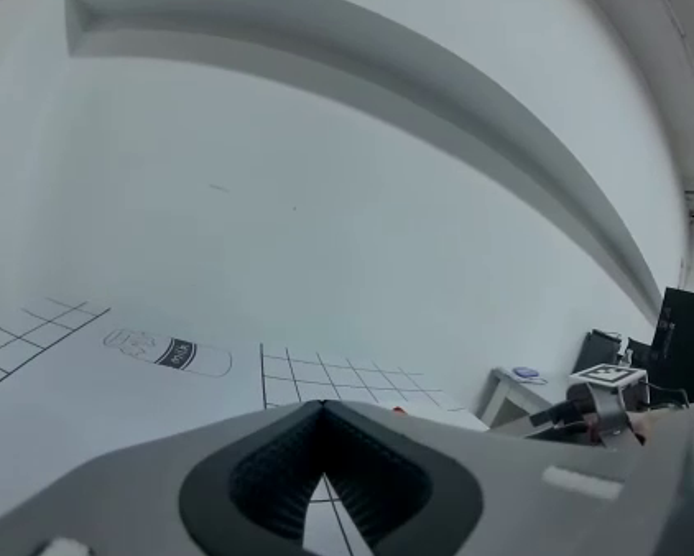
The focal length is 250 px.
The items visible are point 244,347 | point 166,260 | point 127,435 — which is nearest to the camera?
point 127,435

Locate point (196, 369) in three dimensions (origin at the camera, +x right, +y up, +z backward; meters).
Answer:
(-0.209, -0.128, -0.298)

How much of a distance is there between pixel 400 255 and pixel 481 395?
63.4 centimetres

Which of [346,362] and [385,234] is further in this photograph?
[385,234]

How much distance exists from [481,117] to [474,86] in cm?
12.8

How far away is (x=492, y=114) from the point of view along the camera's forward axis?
22.44 inches

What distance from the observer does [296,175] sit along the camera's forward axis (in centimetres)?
51.3

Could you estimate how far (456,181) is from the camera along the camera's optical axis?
0.63 m

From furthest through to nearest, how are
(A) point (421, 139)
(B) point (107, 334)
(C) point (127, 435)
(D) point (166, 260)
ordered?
(A) point (421, 139) → (D) point (166, 260) → (B) point (107, 334) → (C) point (127, 435)

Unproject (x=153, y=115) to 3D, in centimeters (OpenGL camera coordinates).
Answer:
(-41.7, 36.4, -40.0)

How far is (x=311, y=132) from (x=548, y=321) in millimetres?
1085

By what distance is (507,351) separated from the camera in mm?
804

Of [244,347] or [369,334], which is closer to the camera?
[244,347]

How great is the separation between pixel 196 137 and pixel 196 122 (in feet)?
0.12

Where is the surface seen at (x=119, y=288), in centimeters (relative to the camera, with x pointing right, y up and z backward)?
(-51.2, -2.1, -43.3)

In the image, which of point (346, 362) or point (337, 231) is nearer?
point (346, 362)

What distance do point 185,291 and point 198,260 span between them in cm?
7.7

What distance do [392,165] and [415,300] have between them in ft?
1.13

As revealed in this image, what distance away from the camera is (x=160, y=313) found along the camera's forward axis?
1.532 feet

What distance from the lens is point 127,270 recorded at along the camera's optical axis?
0.43 m

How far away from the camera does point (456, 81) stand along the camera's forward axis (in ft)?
1.64

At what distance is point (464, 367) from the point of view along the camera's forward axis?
747 millimetres

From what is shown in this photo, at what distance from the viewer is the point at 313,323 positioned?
0.57 metres
